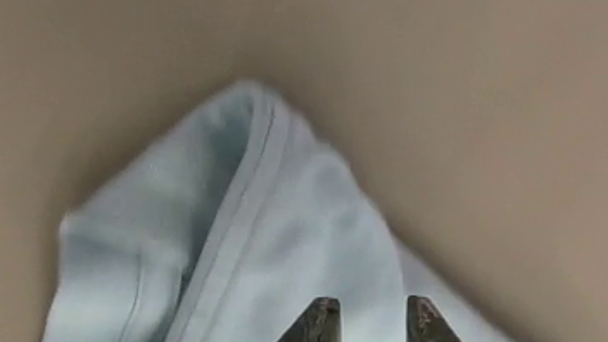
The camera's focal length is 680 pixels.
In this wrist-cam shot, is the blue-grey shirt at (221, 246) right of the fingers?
no
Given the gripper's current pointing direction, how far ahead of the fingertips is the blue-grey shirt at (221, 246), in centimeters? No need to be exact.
2
